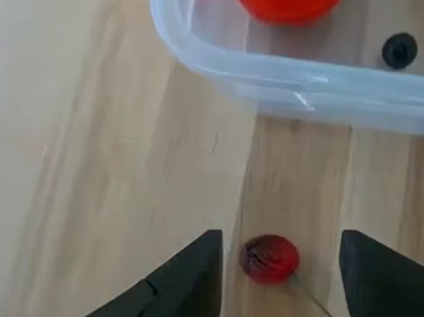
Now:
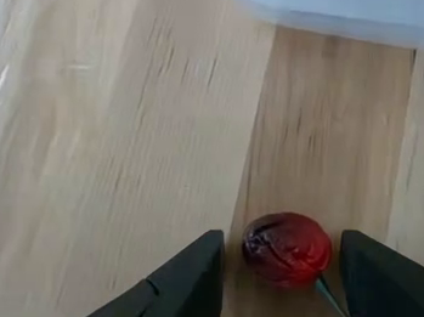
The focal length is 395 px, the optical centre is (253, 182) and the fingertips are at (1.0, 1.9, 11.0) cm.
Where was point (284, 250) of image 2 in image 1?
[266, 258]
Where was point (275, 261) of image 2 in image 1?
[260, 266]
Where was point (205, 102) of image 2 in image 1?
[210, 163]
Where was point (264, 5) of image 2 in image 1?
[249, 98]
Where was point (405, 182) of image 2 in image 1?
[348, 210]
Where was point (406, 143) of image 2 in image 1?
[347, 185]
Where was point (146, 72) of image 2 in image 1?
[170, 145]
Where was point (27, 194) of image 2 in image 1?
[91, 228]
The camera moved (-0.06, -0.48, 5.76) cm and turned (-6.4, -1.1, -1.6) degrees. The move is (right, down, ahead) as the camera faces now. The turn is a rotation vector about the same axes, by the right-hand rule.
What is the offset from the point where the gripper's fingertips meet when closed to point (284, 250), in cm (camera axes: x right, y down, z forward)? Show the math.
In image 1: (266, 258)
Lens distortion: small
Corrected for the turn = (266, 258) rotated by (6.4, 1.1, 1.6) degrees = (272, 214)
Shift in y = 214 - 250 = -36 px
Pixels from centre = 214 - 182 = 32 px
Depth = (focal length * move down - pixels from centre * move ahead) / shift = (395 * (-0.48) - 32 * 5.76) / (-36) = (-189.6 - 184.32) / (-36) = -373.92 / (-36) = 10.4 cm
Right of the camera = (x - centre x) * depth / focal length = (284 - 253) * 10.4 / 395 = 0.8 cm
Down from the camera = (y - centre y) * depth / focal length = (250 - 182) * 10.4 / 395 = 1.8 cm
From the fingertips = (right, down, depth) - fingertips = (0.8, 1.8, 10.4) - (1.0, 1.9, 11.0) = (-0.2, -0.1, -0.6) cm
Would closing now pinch that exact spot? yes
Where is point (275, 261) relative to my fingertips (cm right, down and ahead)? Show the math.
In image 1: (260, 266)
Lens distortion: small
Corrected for the turn = (260, 266) rotated by (6.4, 1.1, 1.6) degrees = (266, 221)
Shift in y = 221 - 261 = -40 px
Pixels from centre = 221 - 182 = 39 px
Depth = (focal length * move down - pixels from centre * move ahead) / shift = (395 * (-0.48) - 39 * 5.76) / (-40) = (-189.6 - 224.64) / (-40) = -414.24 / (-40) = 10.4 cm
Right of the camera = (x - centre x) * depth / focal length = (275 - 253) * 10.4 / 395 = 0.6 cm
Down from the camera = (y - centre y) * depth / focal length = (261 - 182) * 10.4 / 395 = 2.1 cm
From the fingertips = (right, down, depth) - fingertips = (0.6, 2.1, 10.4) - (1.0, 1.9, 11.0) = (-0.4, 0.2, -0.6) cm
Would closing now pinch that exact spot? yes
